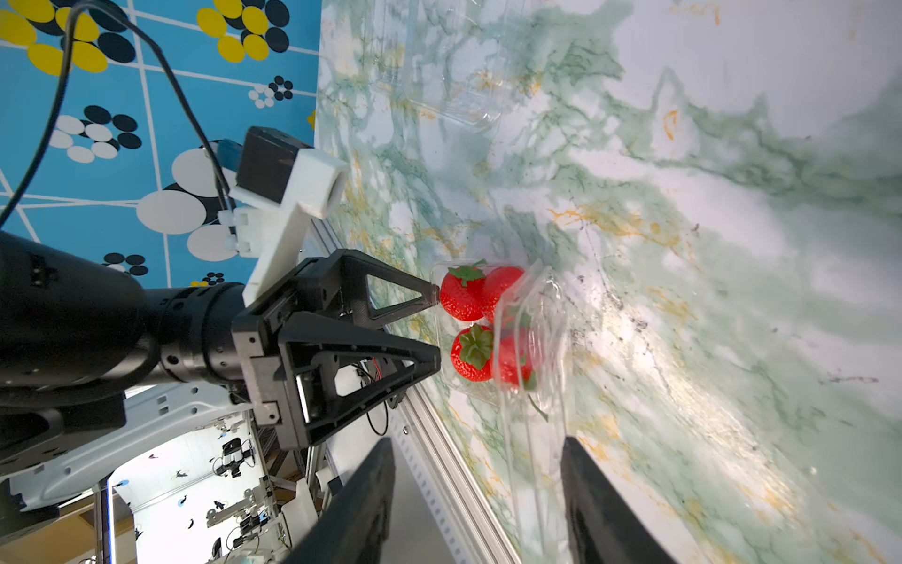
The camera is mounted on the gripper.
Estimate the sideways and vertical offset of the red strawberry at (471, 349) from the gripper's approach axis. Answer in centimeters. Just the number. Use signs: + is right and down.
0.1, 4.7
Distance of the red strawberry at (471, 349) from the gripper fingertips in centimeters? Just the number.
11.6
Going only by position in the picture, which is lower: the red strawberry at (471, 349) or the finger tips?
the finger tips
